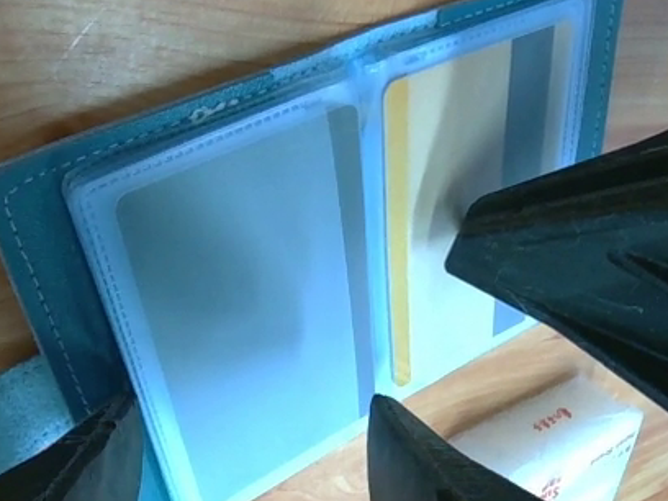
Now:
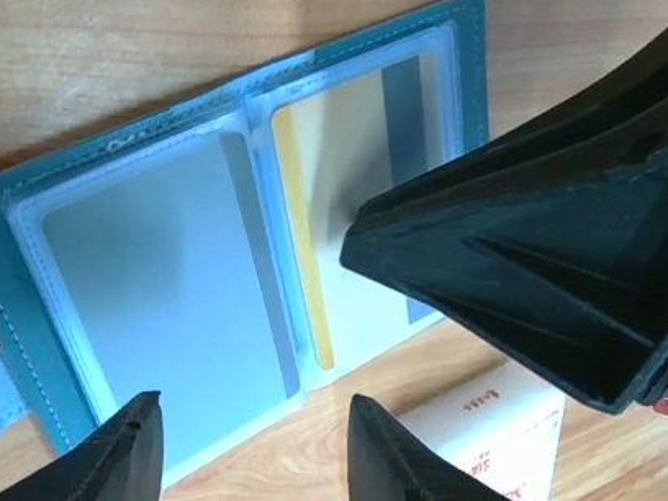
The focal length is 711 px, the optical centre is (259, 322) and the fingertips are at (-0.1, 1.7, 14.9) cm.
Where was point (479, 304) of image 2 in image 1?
[612, 330]
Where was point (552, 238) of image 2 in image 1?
out of view
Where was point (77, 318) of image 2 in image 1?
[145, 325]
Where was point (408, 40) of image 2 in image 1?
[544, 5]
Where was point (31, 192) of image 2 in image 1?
[100, 170]
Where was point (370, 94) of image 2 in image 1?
[497, 69]
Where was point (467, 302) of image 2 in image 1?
[599, 327]
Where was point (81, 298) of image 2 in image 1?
[148, 302]
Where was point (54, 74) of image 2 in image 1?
[132, 18]
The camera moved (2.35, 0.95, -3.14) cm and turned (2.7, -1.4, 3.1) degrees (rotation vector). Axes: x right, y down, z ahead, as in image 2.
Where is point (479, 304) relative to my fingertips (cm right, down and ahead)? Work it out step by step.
In image 1: (612, 330)
Lens distortion: small
Without the rotation = (612, 330) rotated by (-2.7, 1.4, -3.1) degrees = (635, 344)
Shift in x = 635 − 479 = 156 px
Pixels from centre = 635 − 259 = 376 px
Depth = (focal length × move right − pixels from centre × move ahead) ÷ shift = (711 × 2.35 − 376 × (-3.14)) ÷ 156 = (1670.85 − (-1180.64)) ÷ 156 = 2851.49 ÷ 156 = 18.3 cm
Right of the camera = (x − centre x) × depth ÷ focal length = (479 − 259) × 18.3 ÷ 711 = 5.7 cm
Down from the camera = (y − centre y) × depth ÷ focal length = (304 − 322) × 18.3 ÷ 711 = -0.5 cm
Offset = (right, down, depth) − fingertips = (5.7, -0.5, 18.3) − (-0.1, 1.7, 14.9) = (5.8, -2.2, 3.4) cm
Between the fingers? no
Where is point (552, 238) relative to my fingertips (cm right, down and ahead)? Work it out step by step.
In image 1: out of view, so can't triangulate
Depth by eye ≈ 16.0 cm
Right of the camera = (x − centre x) × depth ÷ focal length = (552 − 259) × 16.0 ÷ 711 = 6.6 cm
Down from the camera = (y − centre y) × depth ÷ focal length = (238 − 322) × 16.0 ÷ 711 = -1.9 cm
Offset = (right, down, depth) − fingertips = (6.6, -1.9, 16.0) − (-0.1, 1.7, 14.9) = (6.7, -3.6, 1.1) cm
Between the fingers? no
